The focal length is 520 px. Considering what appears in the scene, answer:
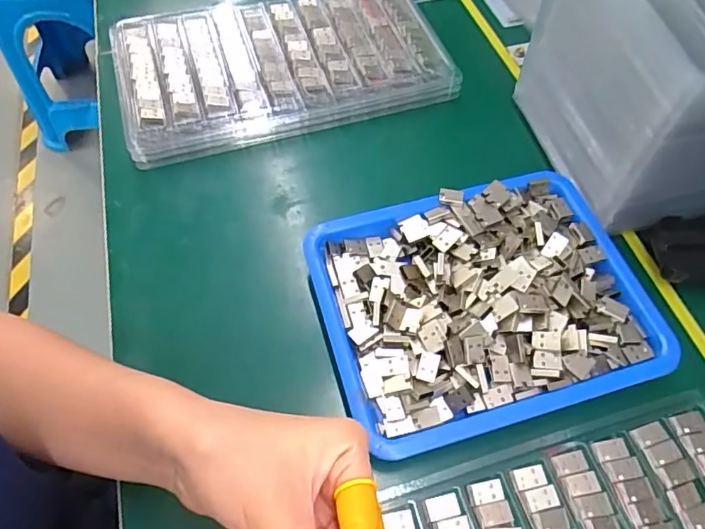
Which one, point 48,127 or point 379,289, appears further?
point 48,127

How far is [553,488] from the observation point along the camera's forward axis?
0.310 metres

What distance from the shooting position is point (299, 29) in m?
0.510

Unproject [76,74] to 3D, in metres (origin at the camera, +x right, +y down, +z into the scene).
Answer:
(-0.923, -0.634, 1.753)

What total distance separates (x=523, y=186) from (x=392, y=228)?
0.357 ft

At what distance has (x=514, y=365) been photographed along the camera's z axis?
13.34 inches

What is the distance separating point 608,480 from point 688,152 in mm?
209

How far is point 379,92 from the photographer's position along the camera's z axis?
0.464 metres

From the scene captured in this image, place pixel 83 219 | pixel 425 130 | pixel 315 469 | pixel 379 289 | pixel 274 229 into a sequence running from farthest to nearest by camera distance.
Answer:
pixel 83 219, pixel 425 130, pixel 274 229, pixel 379 289, pixel 315 469

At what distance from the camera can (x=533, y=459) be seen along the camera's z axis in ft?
1.049

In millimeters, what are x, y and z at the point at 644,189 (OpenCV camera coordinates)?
(200, -51, 356)

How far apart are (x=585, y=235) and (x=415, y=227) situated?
12.4 centimetres

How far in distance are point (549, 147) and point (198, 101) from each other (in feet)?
0.995

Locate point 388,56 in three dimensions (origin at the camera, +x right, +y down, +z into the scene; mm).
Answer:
(34, -195, 488)

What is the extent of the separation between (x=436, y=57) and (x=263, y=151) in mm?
183

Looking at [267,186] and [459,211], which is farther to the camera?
[267,186]

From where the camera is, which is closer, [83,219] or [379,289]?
[379,289]

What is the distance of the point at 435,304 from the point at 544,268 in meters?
0.079

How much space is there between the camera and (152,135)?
17.53 inches

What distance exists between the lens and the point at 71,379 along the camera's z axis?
0.937 feet

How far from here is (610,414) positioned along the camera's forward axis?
33.8 cm

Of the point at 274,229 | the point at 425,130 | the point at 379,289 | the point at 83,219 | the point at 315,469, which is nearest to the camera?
the point at 315,469

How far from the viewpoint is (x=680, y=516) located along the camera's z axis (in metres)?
0.303
